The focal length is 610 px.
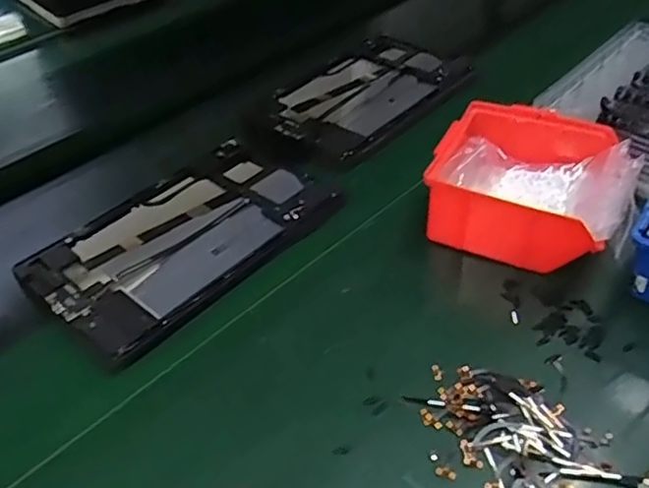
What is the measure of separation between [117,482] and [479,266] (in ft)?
0.98

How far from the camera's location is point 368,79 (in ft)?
2.22

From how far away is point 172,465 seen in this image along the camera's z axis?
39.4cm

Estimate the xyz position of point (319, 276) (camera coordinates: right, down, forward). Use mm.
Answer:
(-4, 25, 466)

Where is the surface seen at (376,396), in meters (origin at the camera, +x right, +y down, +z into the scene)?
(0.034, 0.100, 0.395)

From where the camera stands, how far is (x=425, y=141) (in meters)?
0.65

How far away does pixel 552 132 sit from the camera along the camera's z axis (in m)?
0.51

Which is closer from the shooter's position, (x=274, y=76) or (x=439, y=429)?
(x=439, y=429)

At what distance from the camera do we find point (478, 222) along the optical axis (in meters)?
0.45

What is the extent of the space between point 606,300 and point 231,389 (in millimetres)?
273

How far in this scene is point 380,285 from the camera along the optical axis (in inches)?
18.01

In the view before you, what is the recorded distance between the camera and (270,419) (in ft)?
1.35

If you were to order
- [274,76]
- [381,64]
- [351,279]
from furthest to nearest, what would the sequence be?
[274,76] → [381,64] → [351,279]

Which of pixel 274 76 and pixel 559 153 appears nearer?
pixel 559 153

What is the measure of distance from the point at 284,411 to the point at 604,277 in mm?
251

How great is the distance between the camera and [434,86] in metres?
0.67

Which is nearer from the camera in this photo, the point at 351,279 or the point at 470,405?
the point at 470,405

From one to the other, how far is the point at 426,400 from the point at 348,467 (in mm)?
66

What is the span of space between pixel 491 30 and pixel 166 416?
1.49 meters

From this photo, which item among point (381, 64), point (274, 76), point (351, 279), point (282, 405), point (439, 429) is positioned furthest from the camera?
point (274, 76)

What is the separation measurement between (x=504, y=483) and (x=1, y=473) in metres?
0.30

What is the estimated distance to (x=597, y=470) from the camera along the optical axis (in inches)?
13.63

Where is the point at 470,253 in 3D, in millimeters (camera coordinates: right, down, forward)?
(115, 7, 477)
